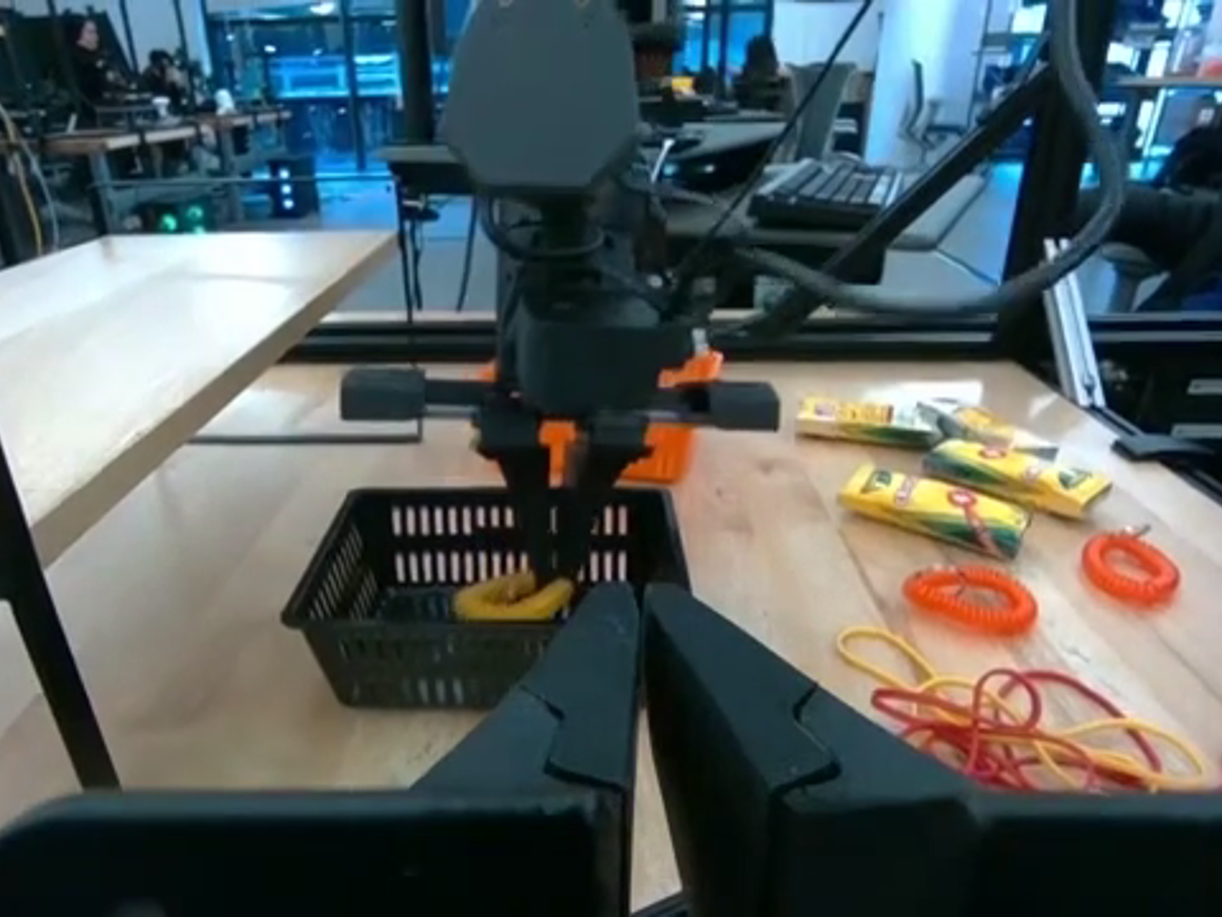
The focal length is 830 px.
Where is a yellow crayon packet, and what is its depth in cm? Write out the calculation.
Location: (910, 500)
Endpoints: (848, 482), (1023, 535)
Apparent span = √((1023 − 848)² + (535 − 482)²) = 183 px
Real span ≈ 9.6 cm
Distance = focal length × real span ÷ apparent span = 830 × 9.6 ÷ 183 = 43.5 cm
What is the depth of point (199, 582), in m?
0.441
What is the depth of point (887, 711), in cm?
33.6
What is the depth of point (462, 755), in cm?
6.3
